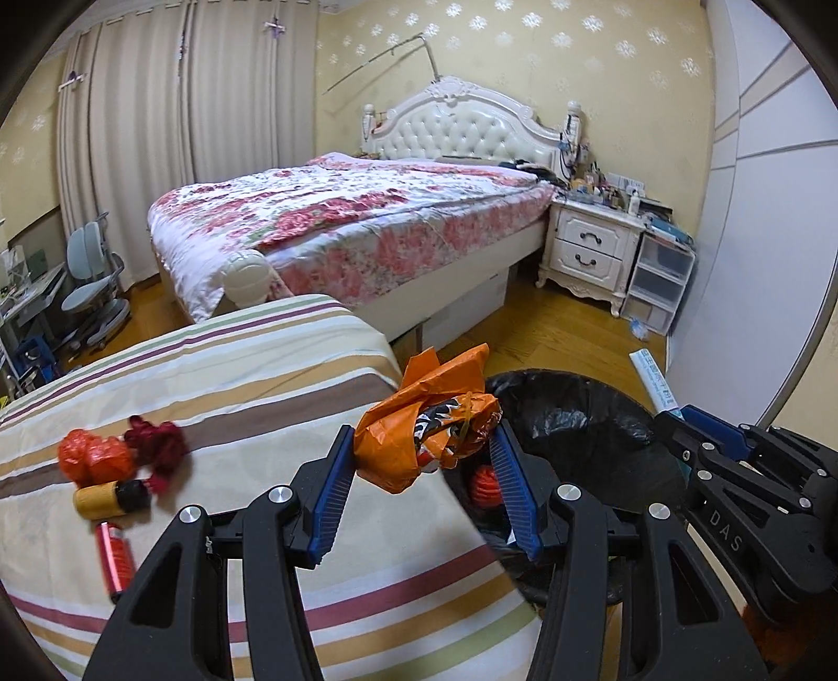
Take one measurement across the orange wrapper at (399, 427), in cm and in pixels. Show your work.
Actual size ≈ 5.4 cm
Edge pixels: (354, 449), (484, 387)
Size in the image = √((484 − 354)² + (449 − 387)²) = 144 px
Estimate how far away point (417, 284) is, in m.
0.93
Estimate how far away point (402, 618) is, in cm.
11.3
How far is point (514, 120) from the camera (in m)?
1.67
